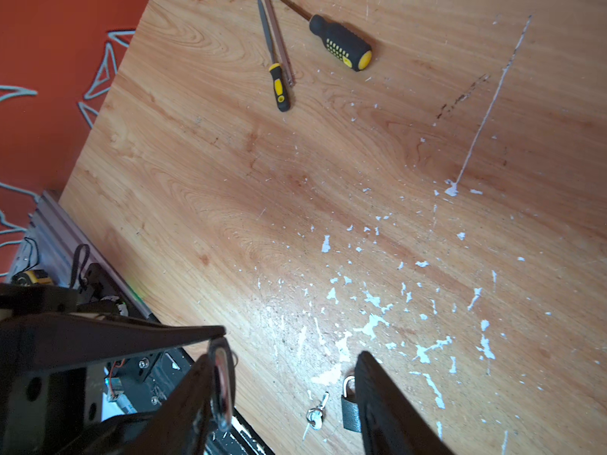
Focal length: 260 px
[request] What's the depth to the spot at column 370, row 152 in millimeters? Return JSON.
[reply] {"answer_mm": 297}
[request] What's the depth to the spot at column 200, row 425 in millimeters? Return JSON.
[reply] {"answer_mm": 80}
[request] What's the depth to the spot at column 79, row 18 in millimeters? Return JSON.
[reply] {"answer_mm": 398}
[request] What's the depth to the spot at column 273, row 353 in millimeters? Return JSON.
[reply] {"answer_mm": 318}
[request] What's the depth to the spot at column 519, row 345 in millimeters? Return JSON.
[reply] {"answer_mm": 249}
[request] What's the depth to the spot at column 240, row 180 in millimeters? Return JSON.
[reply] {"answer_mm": 347}
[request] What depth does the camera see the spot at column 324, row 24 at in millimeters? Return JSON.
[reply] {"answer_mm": 300}
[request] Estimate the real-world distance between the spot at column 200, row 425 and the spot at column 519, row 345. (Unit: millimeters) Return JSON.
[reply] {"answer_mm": 288}
